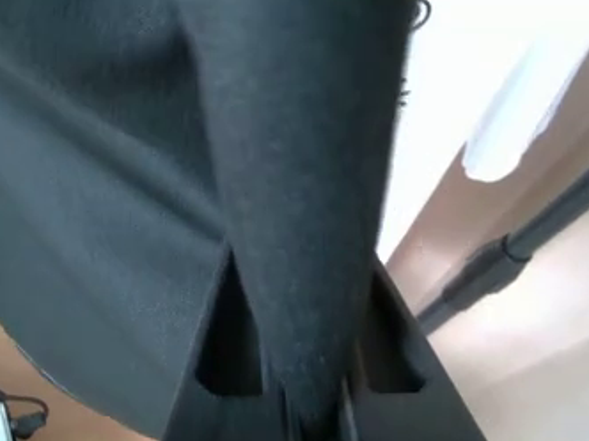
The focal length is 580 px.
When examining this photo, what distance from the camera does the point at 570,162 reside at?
2.164ft

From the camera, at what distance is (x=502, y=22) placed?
55.6cm

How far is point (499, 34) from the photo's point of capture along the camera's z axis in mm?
566

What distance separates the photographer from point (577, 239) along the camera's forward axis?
0.71 metres

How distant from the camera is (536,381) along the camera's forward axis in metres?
0.90

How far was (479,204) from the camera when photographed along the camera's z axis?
832 millimetres

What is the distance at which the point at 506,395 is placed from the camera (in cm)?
98.2
